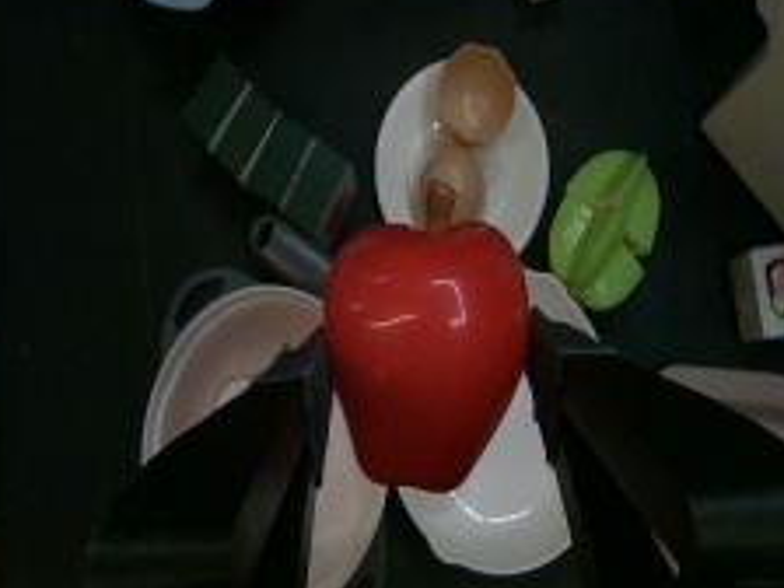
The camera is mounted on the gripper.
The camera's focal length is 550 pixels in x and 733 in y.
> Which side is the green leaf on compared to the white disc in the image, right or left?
right
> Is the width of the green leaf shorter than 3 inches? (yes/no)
yes
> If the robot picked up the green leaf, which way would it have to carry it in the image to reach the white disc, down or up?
down
